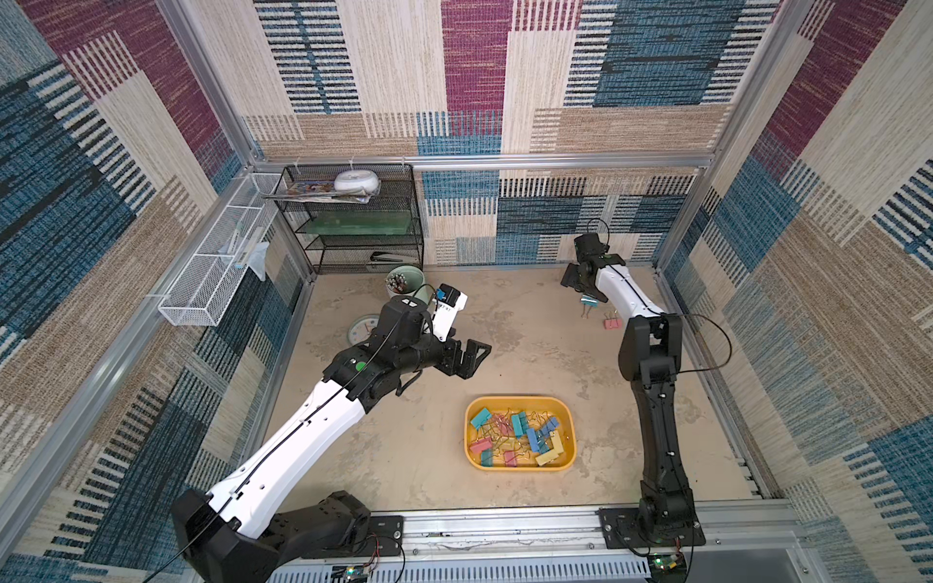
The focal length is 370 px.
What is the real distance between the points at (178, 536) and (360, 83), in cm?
85.0
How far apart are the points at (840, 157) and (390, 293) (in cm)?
94.8
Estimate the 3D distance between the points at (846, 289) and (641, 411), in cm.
41.2
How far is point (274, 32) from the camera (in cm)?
73.9
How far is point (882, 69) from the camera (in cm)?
58.3
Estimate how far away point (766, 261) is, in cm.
82.5
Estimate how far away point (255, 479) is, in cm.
40.9
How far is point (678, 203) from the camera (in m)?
1.09
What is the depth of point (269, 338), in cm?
104.2
